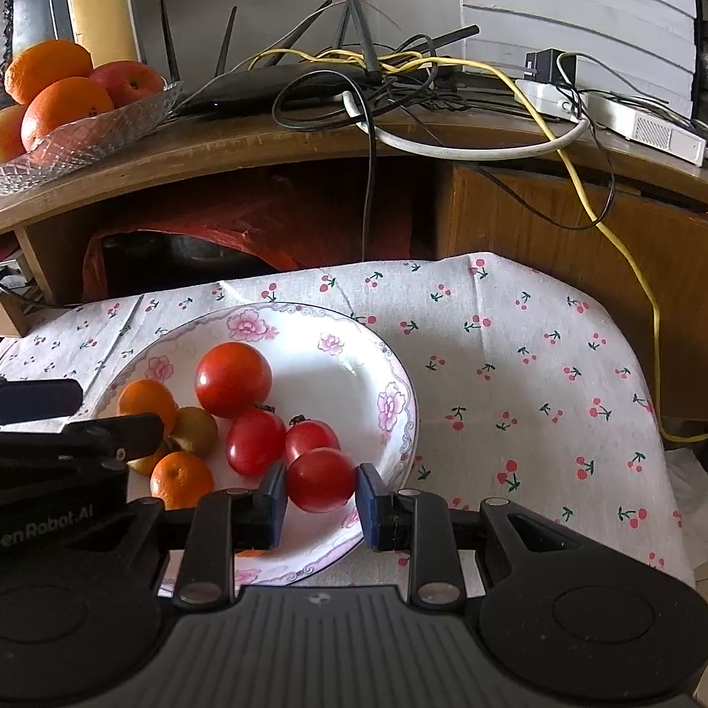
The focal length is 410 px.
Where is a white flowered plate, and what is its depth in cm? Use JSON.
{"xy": [294, 311], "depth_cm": 25.6}
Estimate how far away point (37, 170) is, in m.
0.24
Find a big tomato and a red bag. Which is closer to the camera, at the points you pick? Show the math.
Big tomato: at (233, 379), depth ~ 21.3 cm
Red bag: at (262, 229), depth ~ 34.4 cm
Compare the depths: 21.3 < 34.4
Answer: big tomato
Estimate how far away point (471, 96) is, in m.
0.35
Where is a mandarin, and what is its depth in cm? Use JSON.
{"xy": [147, 401], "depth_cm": 18.8}
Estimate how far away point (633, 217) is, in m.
0.22
